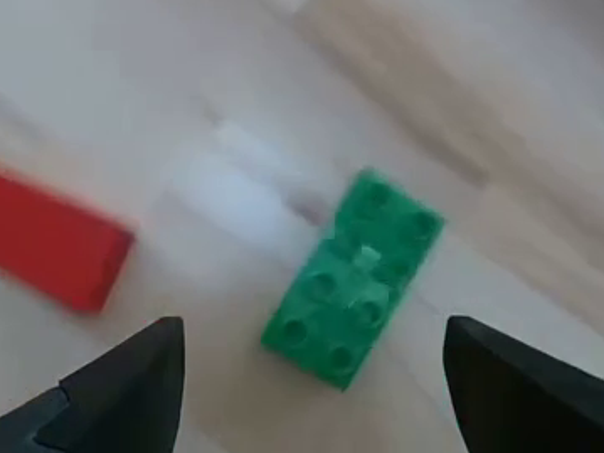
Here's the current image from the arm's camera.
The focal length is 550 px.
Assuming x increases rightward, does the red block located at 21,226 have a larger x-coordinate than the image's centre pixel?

no

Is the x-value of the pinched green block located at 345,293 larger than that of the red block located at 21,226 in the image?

yes

